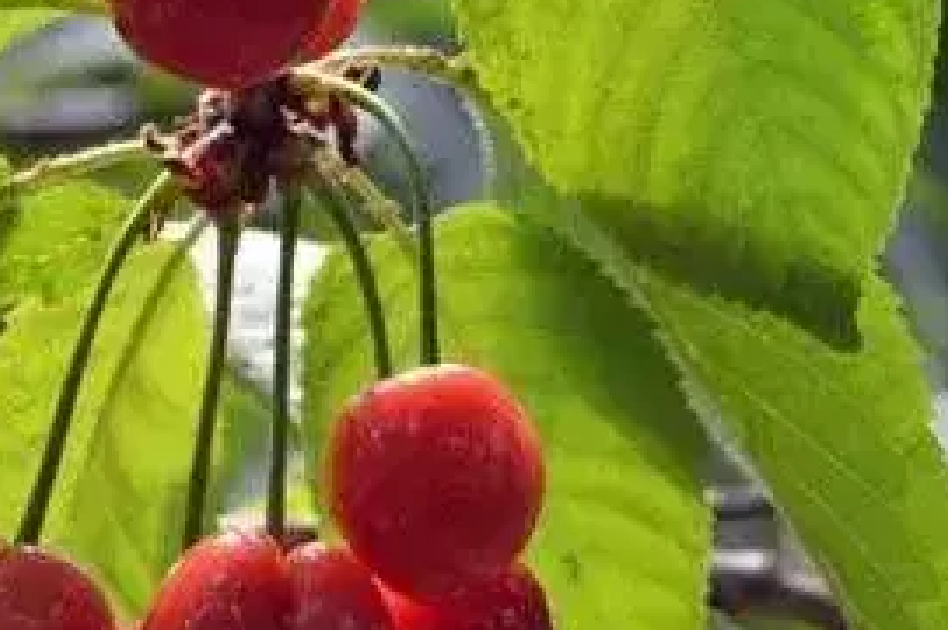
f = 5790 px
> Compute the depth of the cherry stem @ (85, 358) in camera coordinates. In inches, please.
It's about 20.7 inches away.
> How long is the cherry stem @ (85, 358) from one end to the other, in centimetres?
3.5 centimetres.
